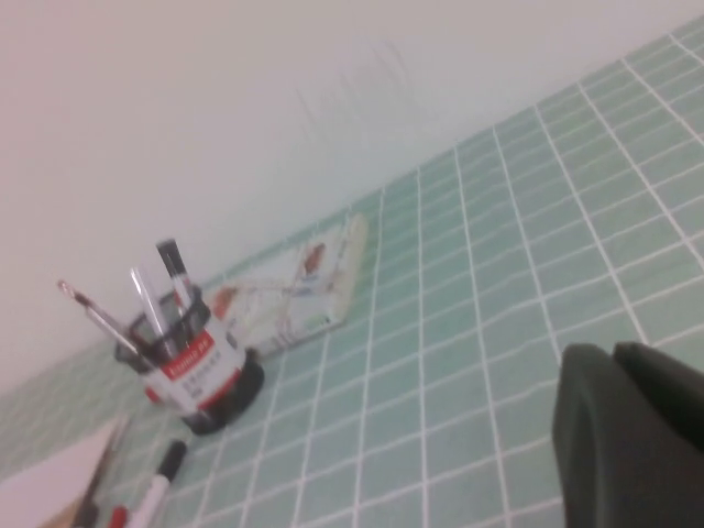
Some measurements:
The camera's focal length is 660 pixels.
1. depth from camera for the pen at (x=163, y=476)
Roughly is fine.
21 inches
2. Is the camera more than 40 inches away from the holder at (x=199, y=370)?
no
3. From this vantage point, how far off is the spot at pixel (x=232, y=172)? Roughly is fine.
31 inches
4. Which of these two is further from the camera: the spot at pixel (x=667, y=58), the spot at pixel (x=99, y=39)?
the spot at pixel (x=99, y=39)
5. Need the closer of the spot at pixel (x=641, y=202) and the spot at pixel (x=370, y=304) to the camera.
the spot at pixel (x=641, y=202)
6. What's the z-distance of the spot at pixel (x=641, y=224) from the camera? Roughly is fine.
18 inches
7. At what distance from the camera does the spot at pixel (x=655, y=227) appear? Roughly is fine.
17 inches
